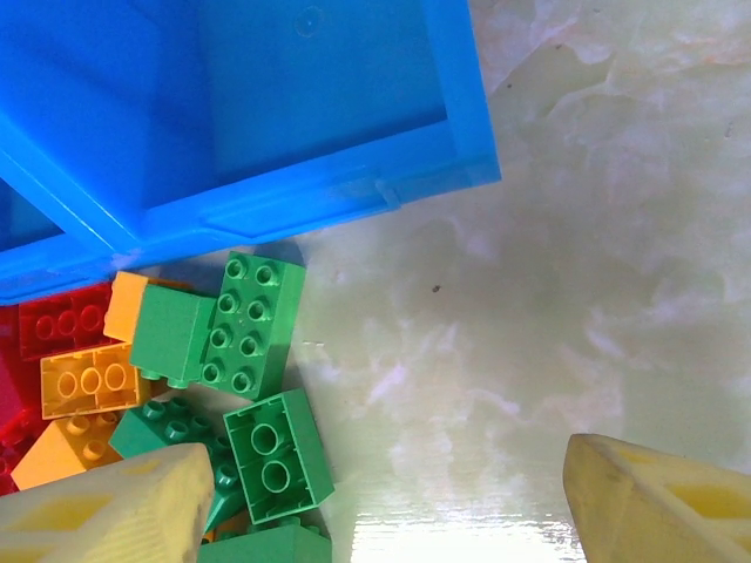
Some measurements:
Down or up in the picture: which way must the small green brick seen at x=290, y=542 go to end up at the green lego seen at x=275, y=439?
Up
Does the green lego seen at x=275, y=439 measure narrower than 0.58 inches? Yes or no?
No
